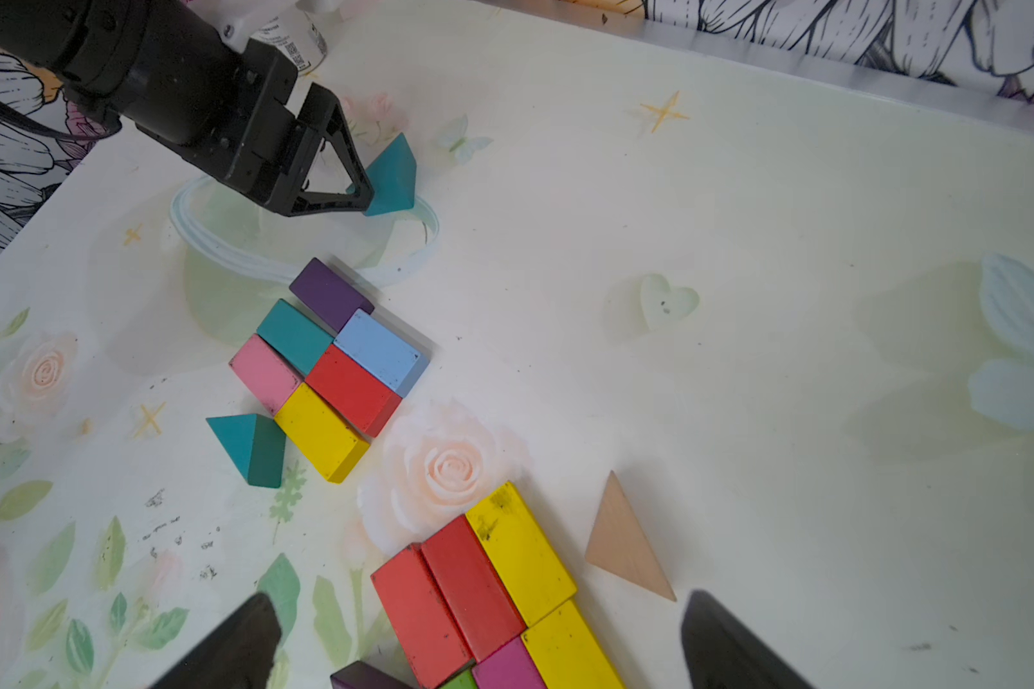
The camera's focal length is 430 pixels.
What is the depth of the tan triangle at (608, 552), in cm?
18.8
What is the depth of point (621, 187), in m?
0.287
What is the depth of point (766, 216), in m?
0.257
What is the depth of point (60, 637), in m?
0.288
